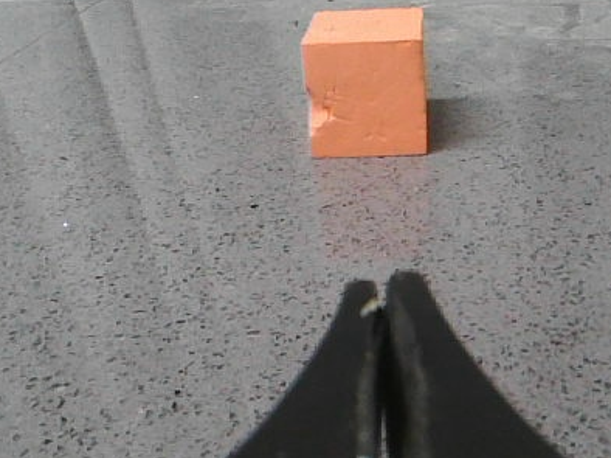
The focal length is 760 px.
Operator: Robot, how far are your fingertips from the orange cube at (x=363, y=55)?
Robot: I'd put it at 25.7 cm.
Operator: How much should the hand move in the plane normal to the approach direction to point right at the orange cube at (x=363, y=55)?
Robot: It's 1.3 cm left and 2.5 cm down in the gripper's frame.
